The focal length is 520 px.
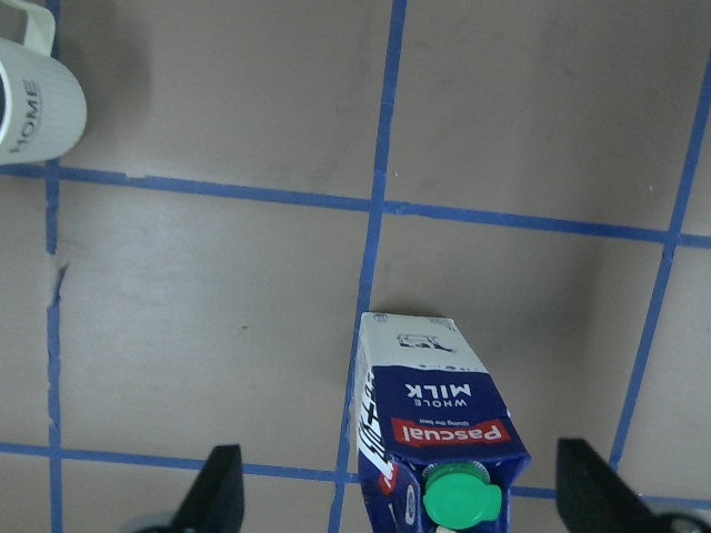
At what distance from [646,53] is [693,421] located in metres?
0.31

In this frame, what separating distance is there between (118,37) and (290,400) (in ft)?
1.01

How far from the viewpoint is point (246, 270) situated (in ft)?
1.34

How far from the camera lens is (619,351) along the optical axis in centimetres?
43.4

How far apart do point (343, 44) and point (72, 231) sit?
0.25 m

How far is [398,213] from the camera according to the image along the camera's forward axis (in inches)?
15.80

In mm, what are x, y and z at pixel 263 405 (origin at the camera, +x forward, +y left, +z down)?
(437, 79, 118)

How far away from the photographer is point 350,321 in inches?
16.60

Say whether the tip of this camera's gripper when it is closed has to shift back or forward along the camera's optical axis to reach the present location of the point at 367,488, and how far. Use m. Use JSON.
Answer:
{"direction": "forward", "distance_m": 0.143}

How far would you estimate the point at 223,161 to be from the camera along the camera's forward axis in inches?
15.35

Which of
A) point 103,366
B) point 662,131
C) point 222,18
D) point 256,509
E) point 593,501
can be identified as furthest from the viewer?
point 256,509

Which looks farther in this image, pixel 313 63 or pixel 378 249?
pixel 378 249

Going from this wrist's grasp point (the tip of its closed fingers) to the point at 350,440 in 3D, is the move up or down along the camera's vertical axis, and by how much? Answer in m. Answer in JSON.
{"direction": "down", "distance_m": 0.092}

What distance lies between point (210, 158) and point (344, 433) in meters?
0.25

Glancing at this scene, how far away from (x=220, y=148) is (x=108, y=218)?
10.4 cm

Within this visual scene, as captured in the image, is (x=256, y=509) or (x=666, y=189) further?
(x=256, y=509)

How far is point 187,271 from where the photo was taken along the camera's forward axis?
0.41 meters

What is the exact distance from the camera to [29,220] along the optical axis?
1.301 ft

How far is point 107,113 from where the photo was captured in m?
0.38

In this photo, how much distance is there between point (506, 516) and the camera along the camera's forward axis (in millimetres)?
238

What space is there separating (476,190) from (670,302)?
19.0cm

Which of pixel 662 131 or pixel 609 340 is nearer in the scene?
pixel 662 131

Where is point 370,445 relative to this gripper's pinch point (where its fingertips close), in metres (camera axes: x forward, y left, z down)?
(0.146, 0.004, 0.049)

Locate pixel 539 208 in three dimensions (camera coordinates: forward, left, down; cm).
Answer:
(40.4, -14.2, -4.6)

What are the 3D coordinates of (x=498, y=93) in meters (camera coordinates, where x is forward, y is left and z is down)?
(0.384, -0.104, -0.128)

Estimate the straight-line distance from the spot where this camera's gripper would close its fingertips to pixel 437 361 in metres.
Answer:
0.17

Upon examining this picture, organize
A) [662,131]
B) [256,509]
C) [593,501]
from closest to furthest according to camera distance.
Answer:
1. [593,501]
2. [662,131]
3. [256,509]
